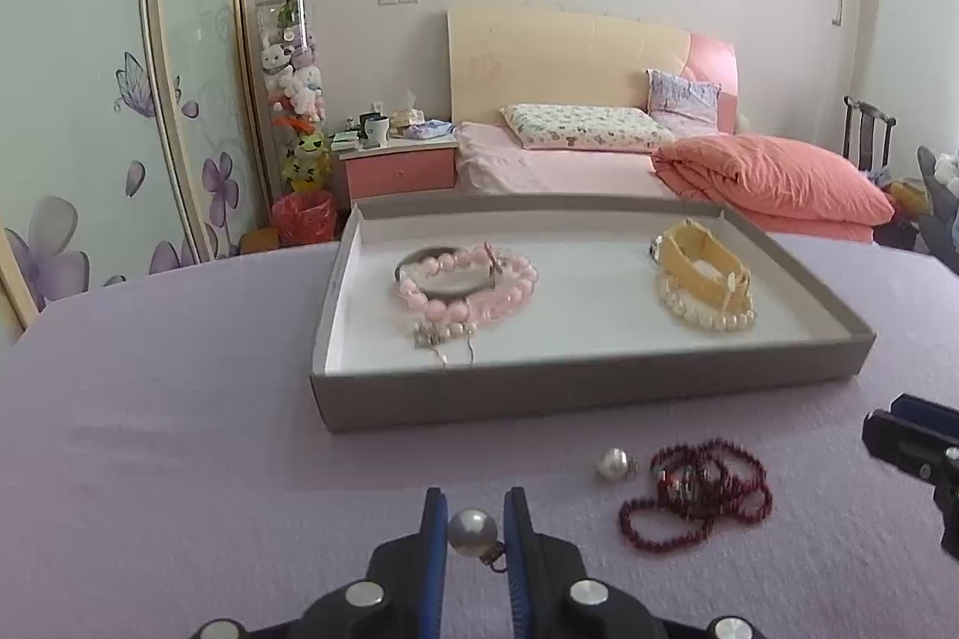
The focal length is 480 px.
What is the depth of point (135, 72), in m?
0.777
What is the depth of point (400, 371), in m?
0.193
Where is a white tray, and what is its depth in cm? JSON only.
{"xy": [595, 339], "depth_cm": 26.4}
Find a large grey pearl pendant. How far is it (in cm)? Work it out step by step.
Position in the image: (471, 530)
Edge pixels: (472, 508), (472, 557)
Size in the image = 557 − 508 = 49 px
Actual size ≈ 1.3 cm
Distance from the camera = focal length × actual size / size in the image = 480 × 1.3 / 49 = 12.7 cm
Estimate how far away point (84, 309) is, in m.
0.317
